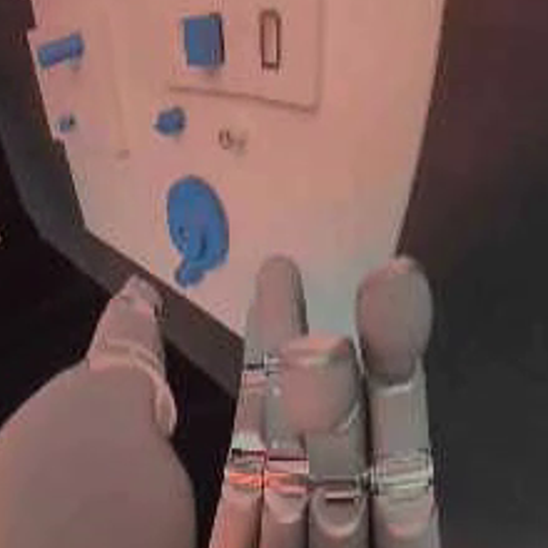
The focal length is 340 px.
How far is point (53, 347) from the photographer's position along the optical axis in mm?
782

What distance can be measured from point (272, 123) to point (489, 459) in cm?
22.5

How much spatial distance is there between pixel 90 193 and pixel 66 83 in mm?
112

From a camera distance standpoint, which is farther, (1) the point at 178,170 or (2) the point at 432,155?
(1) the point at 178,170

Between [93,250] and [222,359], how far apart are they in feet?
0.789

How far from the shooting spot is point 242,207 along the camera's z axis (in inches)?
9.93

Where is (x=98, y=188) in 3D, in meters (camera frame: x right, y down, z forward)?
(-0.193, -0.088, 0.358)

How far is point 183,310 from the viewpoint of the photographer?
0.364m

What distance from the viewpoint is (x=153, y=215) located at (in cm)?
32.0

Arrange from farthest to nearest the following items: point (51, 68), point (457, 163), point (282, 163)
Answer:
point (51, 68), point (282, 163), point (457, 163)

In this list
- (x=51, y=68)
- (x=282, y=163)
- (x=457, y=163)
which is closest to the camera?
(x=457, y=163)

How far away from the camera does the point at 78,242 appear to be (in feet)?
1.520

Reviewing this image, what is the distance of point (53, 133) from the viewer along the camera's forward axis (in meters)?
0.352

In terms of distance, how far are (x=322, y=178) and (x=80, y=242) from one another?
1.310 feet

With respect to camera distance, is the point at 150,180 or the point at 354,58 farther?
the point at 150,180

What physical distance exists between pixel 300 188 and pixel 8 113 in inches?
19.66

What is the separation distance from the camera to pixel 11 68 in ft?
1.186

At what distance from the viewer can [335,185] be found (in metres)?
0.202

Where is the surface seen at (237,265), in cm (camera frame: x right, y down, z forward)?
(-2.9, -0.6, 28.1)

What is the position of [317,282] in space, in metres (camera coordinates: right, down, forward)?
(0.030, 0.004, 0.240)

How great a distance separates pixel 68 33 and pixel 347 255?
29.2 cm

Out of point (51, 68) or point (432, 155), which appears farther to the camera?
point (51, 68)

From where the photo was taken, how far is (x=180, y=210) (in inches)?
10.53
